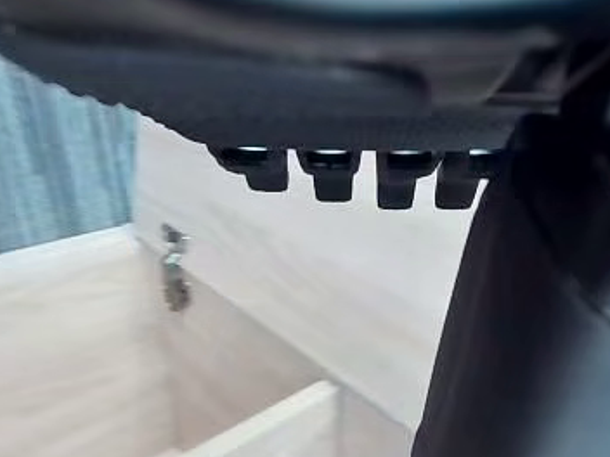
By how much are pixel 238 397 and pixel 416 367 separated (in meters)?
0.251

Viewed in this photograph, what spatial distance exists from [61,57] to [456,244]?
26.0 centimetres

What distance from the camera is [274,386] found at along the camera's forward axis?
45.7cm

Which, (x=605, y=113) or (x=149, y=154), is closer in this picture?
(x=605, y=113)

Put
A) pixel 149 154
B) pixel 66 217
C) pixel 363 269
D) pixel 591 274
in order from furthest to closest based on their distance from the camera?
pixel 66 217 → pixel 149 154 → pixel 363 269 → pixel 591 274

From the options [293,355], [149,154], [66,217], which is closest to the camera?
[293,355]

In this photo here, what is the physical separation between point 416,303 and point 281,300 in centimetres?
14.6

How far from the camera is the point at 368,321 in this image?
1.156ft

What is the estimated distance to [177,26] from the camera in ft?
0.165

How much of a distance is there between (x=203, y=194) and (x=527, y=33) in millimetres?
489

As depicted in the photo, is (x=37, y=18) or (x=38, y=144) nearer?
(x=37, y=18)

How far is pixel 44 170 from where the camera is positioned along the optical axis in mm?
675

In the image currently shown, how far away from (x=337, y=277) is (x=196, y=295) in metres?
0.228

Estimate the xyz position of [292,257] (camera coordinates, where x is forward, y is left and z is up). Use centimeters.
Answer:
(41.5, 1.0, -2.3)

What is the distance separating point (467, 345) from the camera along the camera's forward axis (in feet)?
0.196

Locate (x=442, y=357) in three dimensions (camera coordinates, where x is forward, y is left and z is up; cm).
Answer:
(6.9, -1.9, -1.8)

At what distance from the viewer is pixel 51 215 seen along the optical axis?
2.274 feet

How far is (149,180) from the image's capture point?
0.618 meters

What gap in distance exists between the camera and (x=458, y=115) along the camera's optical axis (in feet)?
0.201

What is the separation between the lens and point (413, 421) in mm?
326

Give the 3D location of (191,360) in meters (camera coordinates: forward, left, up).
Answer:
(0.588, 0.124, -0.147)

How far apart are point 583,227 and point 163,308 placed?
0.633 m

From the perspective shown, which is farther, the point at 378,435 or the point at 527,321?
the point at 378,435
